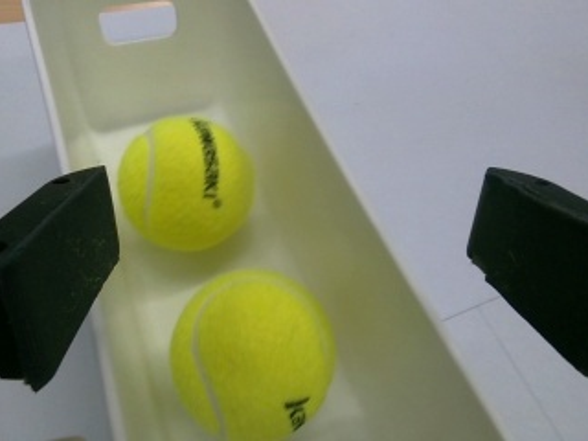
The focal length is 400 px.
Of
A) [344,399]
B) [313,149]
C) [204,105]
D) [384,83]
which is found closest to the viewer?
[313,149]

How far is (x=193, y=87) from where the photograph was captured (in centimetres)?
25.3

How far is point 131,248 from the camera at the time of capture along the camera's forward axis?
0.21 metres

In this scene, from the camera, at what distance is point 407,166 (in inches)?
11.08

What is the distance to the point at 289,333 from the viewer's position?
14.7 centimetres

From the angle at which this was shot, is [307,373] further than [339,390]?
No

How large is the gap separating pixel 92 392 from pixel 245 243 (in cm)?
10.6

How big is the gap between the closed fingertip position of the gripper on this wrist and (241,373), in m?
0.07

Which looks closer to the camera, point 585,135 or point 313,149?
point 313,149

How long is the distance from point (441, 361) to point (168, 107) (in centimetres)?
21.6

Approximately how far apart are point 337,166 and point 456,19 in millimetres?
318

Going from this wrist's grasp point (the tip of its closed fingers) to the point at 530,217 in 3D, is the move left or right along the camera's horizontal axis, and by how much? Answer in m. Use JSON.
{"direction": "right", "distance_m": 0.048}

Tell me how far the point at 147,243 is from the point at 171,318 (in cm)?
4.4

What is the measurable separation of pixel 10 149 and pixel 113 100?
71 mm

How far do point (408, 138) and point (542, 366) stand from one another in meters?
0.16

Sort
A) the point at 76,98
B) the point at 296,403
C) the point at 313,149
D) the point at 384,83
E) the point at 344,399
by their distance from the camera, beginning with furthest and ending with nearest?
the point at 384,83
the point at 76,98
the point at 344,399
the point at 313,149
the point at 296,403

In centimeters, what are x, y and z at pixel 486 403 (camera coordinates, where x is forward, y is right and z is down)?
(11.4, 5.3, 5.1)

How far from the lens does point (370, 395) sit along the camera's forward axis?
0.581 feet

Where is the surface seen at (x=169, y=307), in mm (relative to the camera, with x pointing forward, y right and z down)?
(202, -64, 45)

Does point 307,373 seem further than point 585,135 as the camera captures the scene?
No

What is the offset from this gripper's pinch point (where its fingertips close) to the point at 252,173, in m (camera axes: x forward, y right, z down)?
(0.087, -0.018, -0.018)

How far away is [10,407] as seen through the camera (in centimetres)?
17.2

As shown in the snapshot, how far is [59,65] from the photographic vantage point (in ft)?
0.63

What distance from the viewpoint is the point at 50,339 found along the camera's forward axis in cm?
6.6

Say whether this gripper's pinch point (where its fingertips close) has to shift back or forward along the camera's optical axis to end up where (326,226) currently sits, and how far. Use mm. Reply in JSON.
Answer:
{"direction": "forward", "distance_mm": 65}

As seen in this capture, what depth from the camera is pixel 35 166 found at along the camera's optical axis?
23.2 centimetres

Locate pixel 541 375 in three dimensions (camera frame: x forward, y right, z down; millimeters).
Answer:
(225, 134, 85)
